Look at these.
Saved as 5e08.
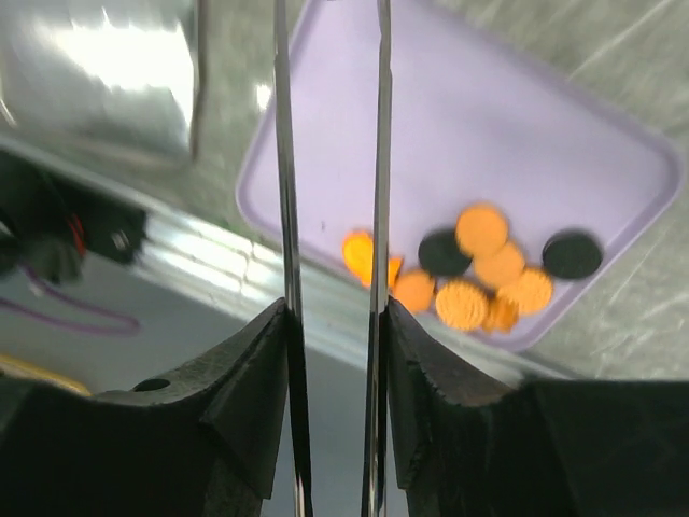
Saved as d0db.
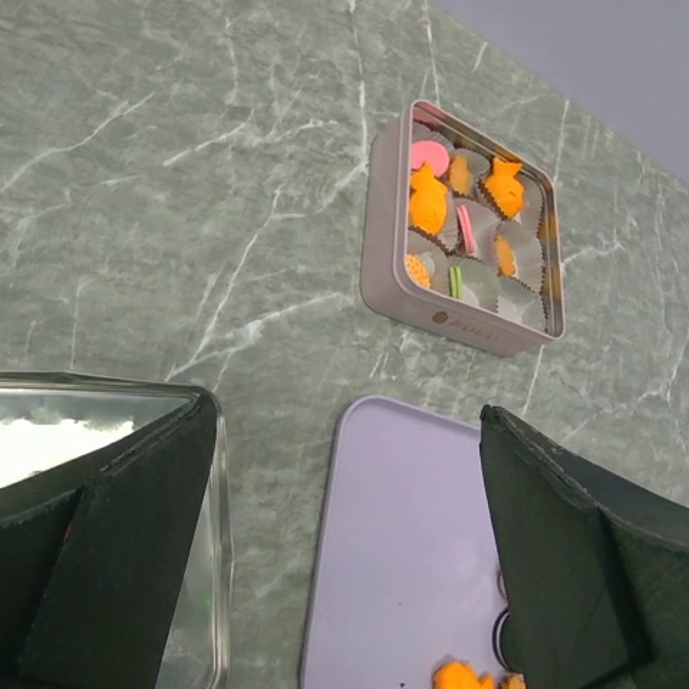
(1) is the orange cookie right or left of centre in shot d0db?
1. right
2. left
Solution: 1.
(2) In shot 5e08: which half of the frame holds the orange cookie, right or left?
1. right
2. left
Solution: 1.
